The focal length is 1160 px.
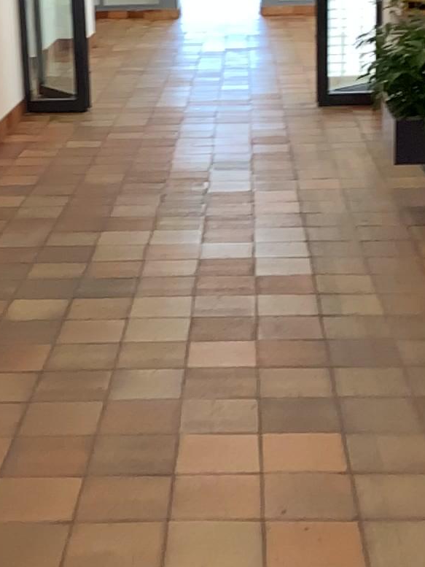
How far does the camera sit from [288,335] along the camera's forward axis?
171 inches

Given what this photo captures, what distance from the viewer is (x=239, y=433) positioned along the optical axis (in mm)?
3625

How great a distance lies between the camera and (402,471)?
337 centimetres

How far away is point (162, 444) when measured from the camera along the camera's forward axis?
3566 mm

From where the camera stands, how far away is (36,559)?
2993 mm
